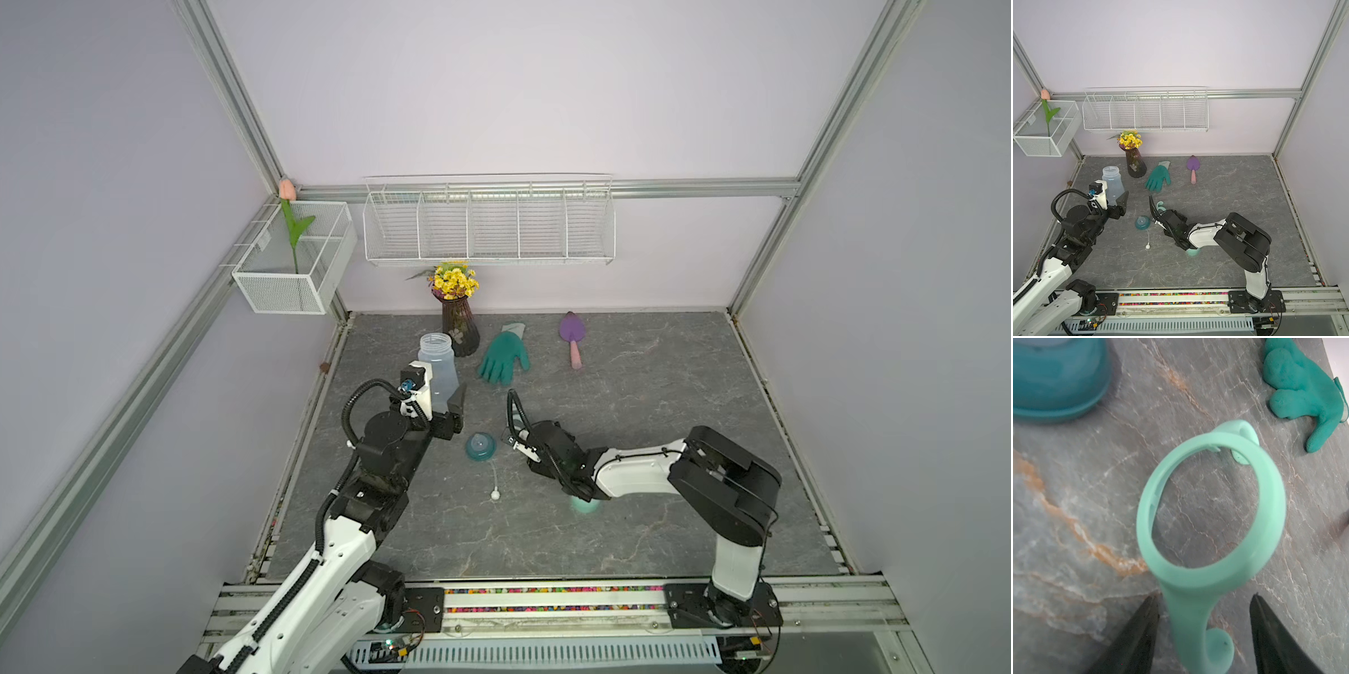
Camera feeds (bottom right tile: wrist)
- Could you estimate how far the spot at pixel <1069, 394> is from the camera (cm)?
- Its depth is about 8.0cm.
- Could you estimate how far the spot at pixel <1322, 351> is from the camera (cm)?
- Its depth is about 29.1cm.
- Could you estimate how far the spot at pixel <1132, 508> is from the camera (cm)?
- Its depth is about 10.3cm.
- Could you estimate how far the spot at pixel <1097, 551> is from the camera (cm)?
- Its depth is about 9.3cm.
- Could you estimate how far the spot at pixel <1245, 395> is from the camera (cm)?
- Its depth is about 16.4cm.
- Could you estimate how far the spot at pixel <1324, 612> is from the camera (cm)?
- Its depth is about 18.8cm.
